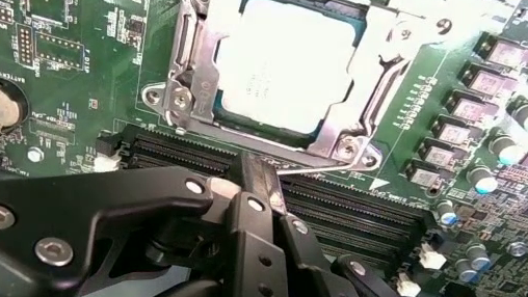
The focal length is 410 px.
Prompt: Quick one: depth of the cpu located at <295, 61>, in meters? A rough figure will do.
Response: 0.15 meters

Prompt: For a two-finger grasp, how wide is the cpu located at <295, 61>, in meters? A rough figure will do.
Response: 0.05 meters

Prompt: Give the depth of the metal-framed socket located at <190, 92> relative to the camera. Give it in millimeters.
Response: 164 millimeters

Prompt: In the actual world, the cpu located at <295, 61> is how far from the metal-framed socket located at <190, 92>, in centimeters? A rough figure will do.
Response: 4 centimeters

